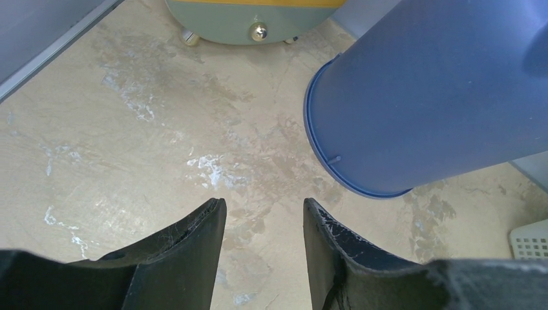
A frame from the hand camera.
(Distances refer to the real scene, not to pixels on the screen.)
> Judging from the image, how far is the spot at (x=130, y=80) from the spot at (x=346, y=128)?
It's about 0.272 m.
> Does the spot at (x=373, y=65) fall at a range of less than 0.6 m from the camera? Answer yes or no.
yes
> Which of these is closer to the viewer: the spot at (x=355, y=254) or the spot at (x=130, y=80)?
It looks like the spot at (x=355, y=254) is nearer.
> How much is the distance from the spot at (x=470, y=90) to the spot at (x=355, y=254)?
That's roughly 0.213 m.
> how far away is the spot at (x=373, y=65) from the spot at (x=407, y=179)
About 0.150 m apart.
